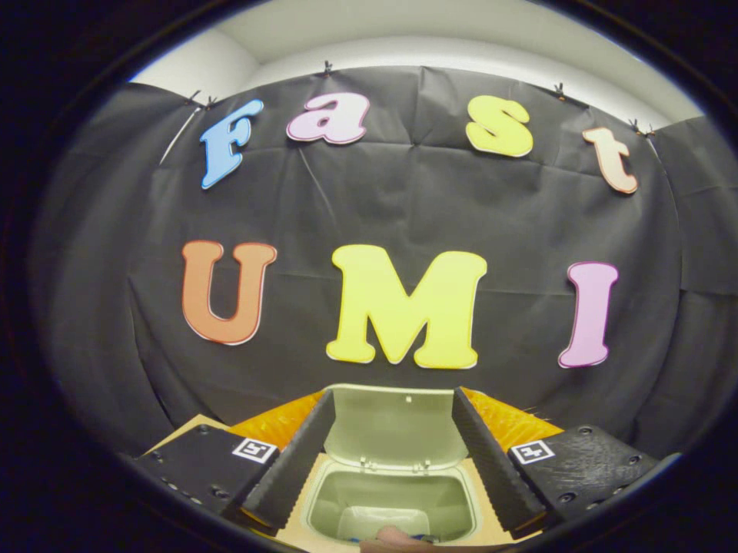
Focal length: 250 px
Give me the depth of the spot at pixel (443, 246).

Roughly 51.6 cm

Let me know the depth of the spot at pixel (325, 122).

Roughly 56.1 cm

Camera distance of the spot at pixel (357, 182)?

Roughly 54.6 cm

